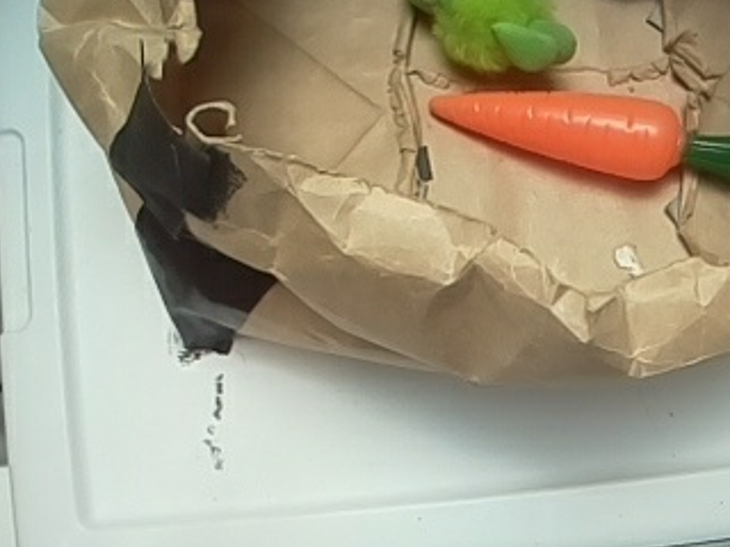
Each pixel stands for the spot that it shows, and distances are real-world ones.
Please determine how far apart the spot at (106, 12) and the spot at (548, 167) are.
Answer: 6.3 inches
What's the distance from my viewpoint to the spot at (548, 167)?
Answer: 11.6 inches
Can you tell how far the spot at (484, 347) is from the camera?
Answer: 7.3 inches
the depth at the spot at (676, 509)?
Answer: 10.1 inches
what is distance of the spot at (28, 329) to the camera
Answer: 12.4 inches
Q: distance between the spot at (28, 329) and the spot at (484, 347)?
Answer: 8.2 inches
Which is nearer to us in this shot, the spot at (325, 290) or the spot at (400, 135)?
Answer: The spot at (325, 290)
